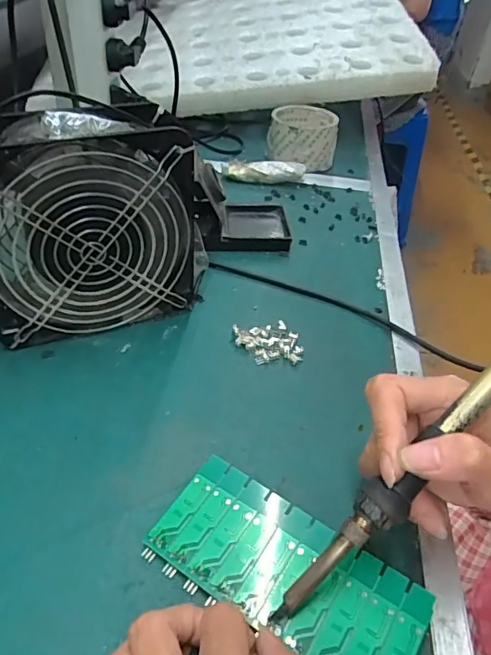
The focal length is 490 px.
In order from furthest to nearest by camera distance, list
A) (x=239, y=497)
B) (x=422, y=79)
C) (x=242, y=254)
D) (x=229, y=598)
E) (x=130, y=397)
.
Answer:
1. (x=422, y=79)
2. (x=242, y=254)
3. (x=130, y=397)
4. (x=239, y=497)
5. (x=229, y=598)

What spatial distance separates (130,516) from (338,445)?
5.50 inches

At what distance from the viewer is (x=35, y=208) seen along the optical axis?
30.1 cm

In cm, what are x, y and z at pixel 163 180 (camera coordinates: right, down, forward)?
(-5.4, -9.7, 32.5)

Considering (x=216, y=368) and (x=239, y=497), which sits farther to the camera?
(x=216, y=368)

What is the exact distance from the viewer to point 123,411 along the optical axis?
327 mm

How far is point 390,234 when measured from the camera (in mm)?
524

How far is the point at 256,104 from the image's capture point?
671 millimetres

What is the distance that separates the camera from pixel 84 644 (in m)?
0.225

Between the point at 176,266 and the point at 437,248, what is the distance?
186.2 centimetres

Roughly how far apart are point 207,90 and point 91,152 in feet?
1.391

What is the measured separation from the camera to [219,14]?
0.831m

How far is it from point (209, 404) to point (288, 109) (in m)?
0.461

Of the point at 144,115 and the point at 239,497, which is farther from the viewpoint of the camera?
the point at 144,115

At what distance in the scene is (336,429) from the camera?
33.3 cm

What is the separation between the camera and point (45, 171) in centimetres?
29.2

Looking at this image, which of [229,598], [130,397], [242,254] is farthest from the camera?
[242,254]

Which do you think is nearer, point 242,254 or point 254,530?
point 254,530

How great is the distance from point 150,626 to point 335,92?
0.665 m

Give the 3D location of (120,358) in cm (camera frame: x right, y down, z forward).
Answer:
(-9.3, 2.3, 36.4)

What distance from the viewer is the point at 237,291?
0.440 meters

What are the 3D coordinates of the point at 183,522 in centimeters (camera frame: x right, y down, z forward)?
(-3.4, 10.7, 26.6)

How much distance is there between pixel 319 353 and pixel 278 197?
0.253 metres
